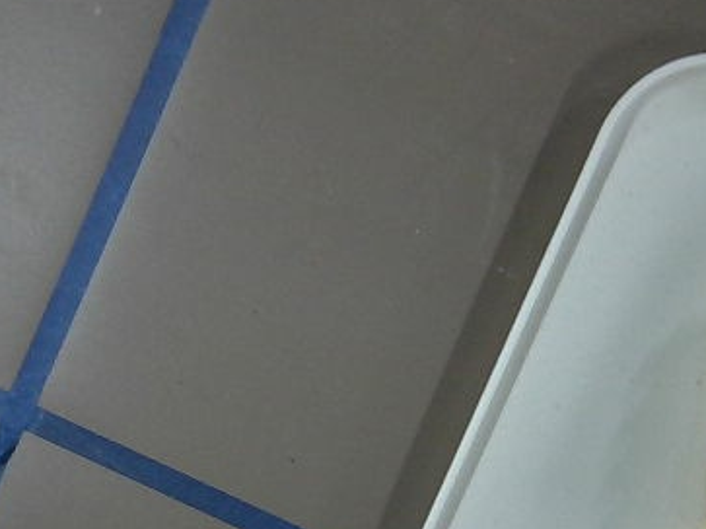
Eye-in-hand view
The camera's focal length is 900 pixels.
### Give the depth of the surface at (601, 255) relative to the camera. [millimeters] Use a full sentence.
The distance between the lens and the surface at (601, 255) is 290 mm.

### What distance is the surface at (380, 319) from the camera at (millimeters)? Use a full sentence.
In this image, the depth of the surface at (380, 319) is roughly 298 mm.

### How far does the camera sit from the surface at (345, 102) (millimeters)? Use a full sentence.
The surface at (345, 102) has a depth from the camera of 287 mm.

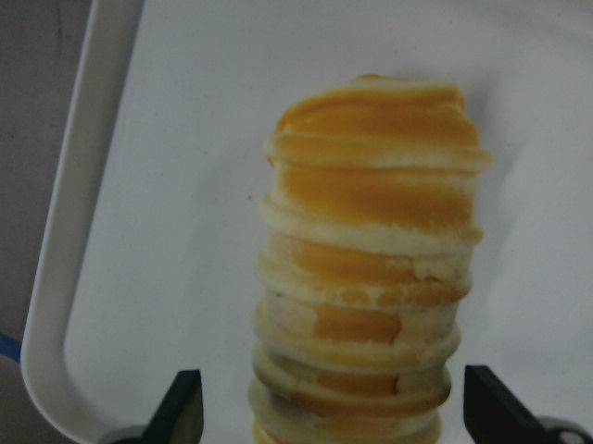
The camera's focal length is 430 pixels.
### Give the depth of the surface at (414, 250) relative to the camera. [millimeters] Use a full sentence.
The distance between the lens and the surface at (414, 250) is 116 mm.

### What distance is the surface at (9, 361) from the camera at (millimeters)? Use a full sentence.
In this image, the depth of the surface at (9, 361) is roughly 191 mm.

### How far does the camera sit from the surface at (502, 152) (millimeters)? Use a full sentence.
The surface at (502, 152) has a depth from the camera of 144 mm.

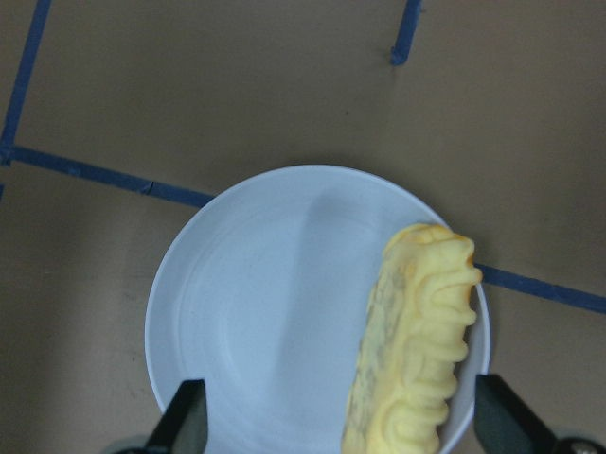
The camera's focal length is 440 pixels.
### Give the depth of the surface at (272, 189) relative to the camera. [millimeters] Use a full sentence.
The distance between the lens and the surface at (272, 189) is 263 mm.

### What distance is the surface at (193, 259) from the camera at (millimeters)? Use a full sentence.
In this image, the depth of the surface at (193, 259) is roughly 270 mm.

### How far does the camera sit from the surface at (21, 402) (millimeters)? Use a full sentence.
The surface at (21, 402) has a depth from the camera of 292 mm.

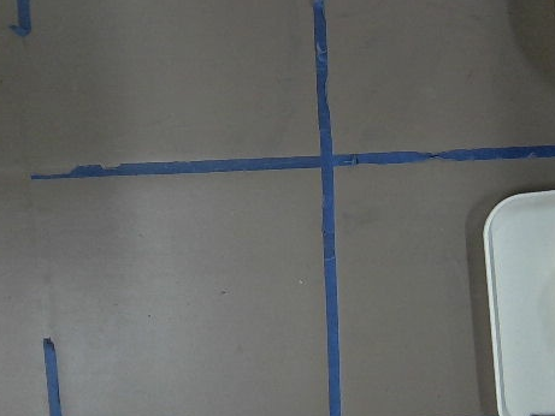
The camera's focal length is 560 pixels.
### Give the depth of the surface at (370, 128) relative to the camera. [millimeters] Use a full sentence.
The distance between the lens and the surface at (370, 128) is 474 mm.

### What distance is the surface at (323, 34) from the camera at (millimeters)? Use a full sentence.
In this image, the depth of the surface at (323, 34) is roughly 472 mm.

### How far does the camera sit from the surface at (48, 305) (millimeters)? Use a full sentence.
The surface at (48, 305) has a depth from the camera of 492 mm.

